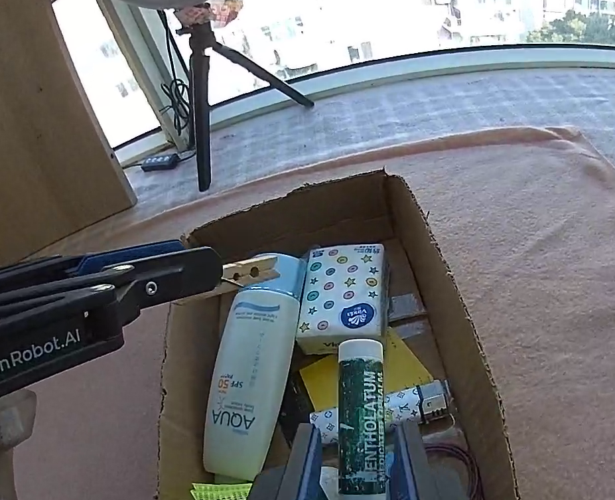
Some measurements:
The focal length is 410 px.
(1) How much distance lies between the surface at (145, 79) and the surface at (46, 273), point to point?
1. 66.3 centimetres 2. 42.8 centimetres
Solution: 2. 42.8 centimetres
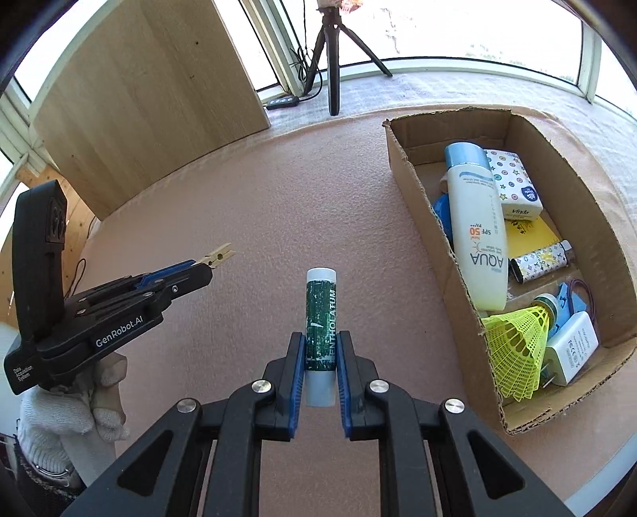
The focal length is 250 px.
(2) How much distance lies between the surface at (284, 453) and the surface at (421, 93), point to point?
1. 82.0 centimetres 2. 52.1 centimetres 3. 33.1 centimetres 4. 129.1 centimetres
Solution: 2. 52.1 centimetres
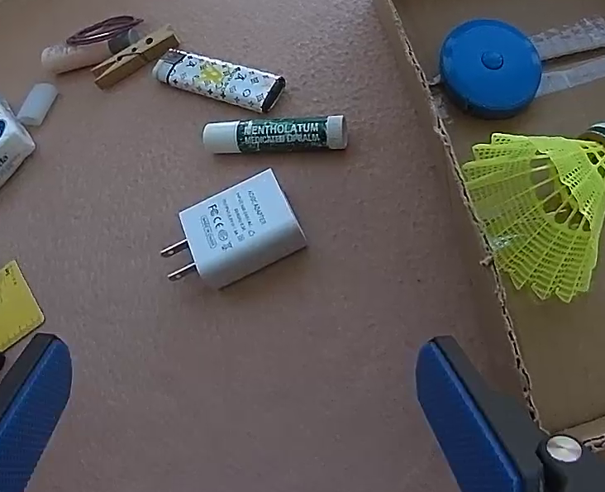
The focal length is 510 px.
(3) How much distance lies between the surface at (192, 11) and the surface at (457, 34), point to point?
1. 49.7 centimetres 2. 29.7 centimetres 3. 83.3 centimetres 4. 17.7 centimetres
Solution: 4. 17.7 centimetres
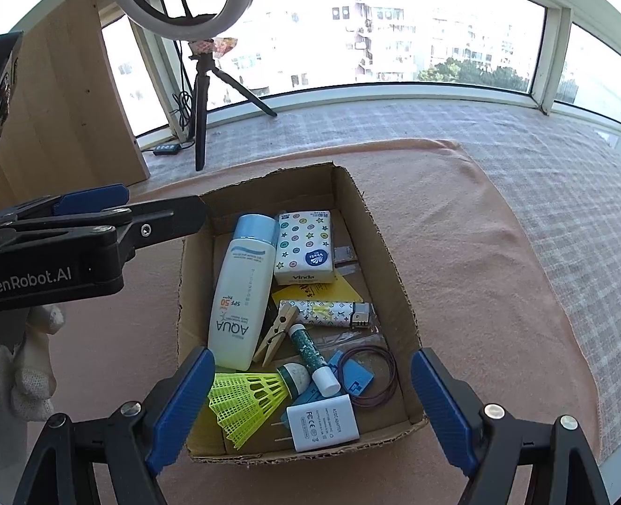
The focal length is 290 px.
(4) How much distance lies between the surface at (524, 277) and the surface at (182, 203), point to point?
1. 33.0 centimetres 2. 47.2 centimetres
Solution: 1. 33.0 centimetres
